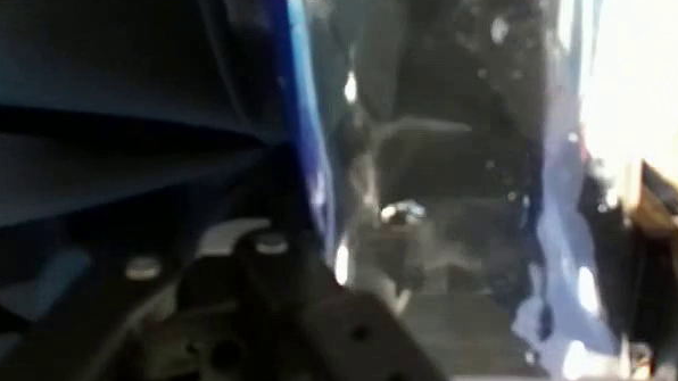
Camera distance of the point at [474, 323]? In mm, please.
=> The camera is 147 mm from the point at [474, 323].
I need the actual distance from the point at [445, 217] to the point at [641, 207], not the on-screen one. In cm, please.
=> 3.3 cm or so.
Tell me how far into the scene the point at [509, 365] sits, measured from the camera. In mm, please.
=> It's roughly 148 mm from the lens.
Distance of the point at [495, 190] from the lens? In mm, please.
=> 143 mm.
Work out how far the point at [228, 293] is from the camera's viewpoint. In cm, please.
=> Close to 12.3 cm.
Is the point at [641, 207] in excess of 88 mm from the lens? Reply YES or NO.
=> YES
